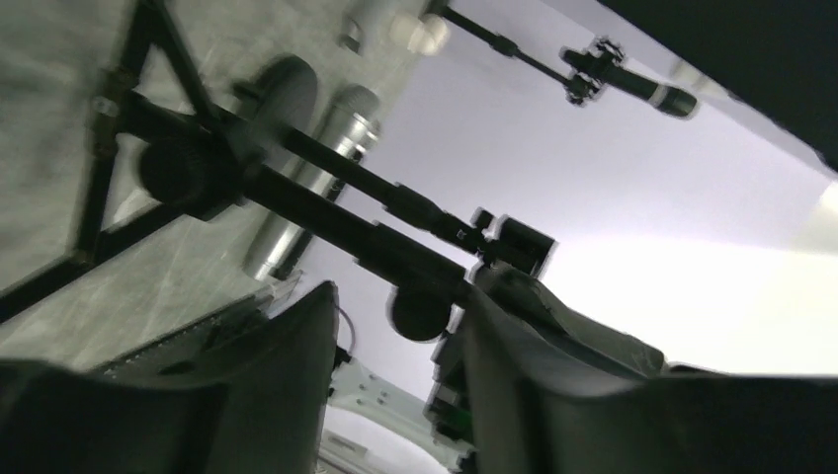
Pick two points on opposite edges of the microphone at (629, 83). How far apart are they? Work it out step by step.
Physical size: about 23.7 cm
Edge pixels: (561, 57), (696, 110)
Size in pixels = sqrt((696 - 561)^2 + (110 - 57)^2) = 145 px
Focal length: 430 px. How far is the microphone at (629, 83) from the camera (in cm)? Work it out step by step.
Depth = focal length * physical size / size in pixels = 430 * 23.7 / 145 = 70.3 cm
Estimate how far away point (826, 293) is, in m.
0.89
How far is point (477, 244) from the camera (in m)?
0.31
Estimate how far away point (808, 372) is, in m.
0.89
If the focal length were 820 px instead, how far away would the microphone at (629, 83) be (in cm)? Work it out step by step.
Depth = focal length * physical size / size in pixels = 820 * 23.7 / 145 = 134.0 cm
